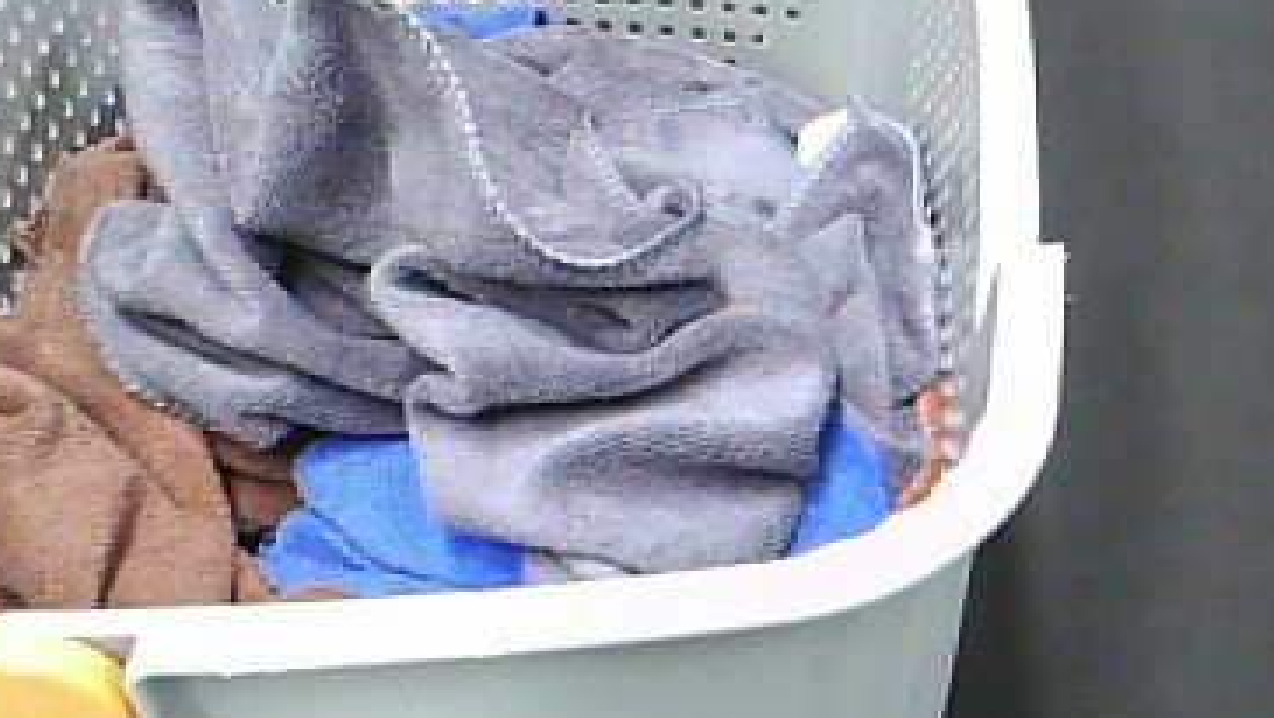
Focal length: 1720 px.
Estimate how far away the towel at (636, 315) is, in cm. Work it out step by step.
Physical span ≈ 19.0 cm
Opposite edges: (168, 199), (926, 387)
Span in the image = √((926 − 168)² + (387 − 199)²) = 781 px
Depth = focal length × physical span / span in the image = 1720 × 19.0 / 781 = 41.8 cm
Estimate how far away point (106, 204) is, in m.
0.433
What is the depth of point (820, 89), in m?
0.565
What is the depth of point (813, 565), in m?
0.222
